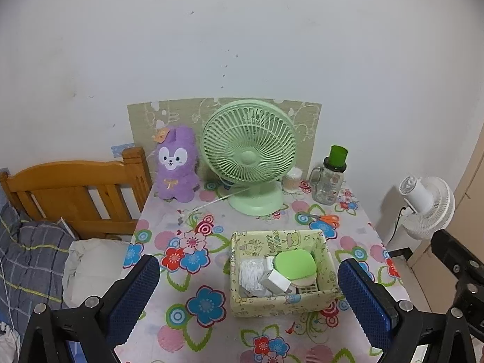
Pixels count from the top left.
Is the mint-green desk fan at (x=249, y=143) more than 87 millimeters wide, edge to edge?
yep
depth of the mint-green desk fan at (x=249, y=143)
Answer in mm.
425
